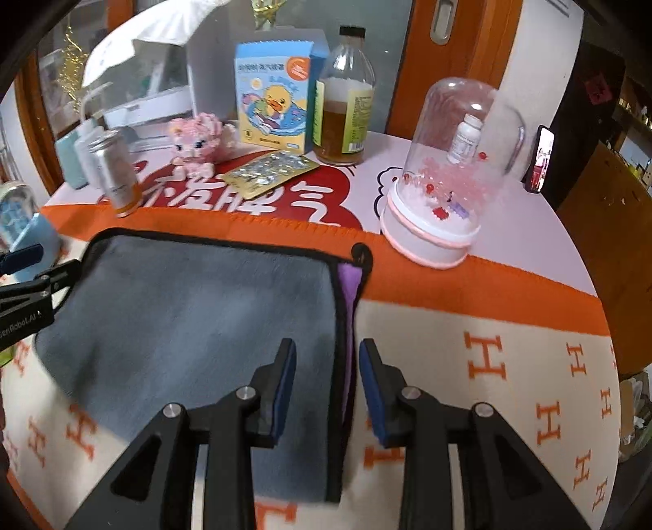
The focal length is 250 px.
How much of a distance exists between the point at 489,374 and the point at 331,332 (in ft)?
0.475

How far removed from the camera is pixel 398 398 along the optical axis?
7.2cm

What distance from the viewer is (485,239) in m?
0.269

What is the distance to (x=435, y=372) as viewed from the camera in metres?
0.173

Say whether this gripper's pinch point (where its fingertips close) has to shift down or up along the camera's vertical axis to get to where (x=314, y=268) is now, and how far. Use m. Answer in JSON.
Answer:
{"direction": "up", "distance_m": 0.046}

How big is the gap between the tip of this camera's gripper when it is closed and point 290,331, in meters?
0.048

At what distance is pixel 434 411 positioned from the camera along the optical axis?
0.063 metres

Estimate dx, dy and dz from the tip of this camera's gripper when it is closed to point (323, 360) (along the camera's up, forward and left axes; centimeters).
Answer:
(-1.6, 2.9, 0.3)

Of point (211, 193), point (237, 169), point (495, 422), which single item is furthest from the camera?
point (237, 169)

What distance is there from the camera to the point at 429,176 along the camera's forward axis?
0.611 feet

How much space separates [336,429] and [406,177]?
0.212 meters

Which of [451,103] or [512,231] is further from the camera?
[512,231]

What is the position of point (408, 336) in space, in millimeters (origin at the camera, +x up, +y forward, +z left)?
(-45, 188, -65)

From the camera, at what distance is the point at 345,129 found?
271 mm

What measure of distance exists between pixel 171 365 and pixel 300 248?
0.461ft

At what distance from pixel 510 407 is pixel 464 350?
0.075 m

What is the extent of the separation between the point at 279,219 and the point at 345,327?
134 millimetres

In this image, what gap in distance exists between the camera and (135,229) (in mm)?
226

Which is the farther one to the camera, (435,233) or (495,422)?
(435,233)

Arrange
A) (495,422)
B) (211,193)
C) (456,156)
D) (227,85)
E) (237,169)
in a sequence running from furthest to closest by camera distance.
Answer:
1. (227,85)
2. (237,169)
3. (211,193)
4. (456,156)
5. (495,422)

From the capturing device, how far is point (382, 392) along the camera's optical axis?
76 mm

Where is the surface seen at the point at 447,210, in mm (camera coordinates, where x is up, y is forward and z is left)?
(63, 201, -109)

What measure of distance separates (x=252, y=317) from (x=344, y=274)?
0.080 metres

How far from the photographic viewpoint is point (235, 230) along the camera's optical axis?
9.20 inches

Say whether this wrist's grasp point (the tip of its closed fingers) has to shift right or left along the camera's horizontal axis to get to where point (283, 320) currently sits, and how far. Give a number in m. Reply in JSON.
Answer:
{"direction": "left", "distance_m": 0.032}

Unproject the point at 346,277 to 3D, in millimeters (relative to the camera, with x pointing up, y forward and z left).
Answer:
(2, 199, -16)

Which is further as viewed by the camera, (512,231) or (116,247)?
(512,231)
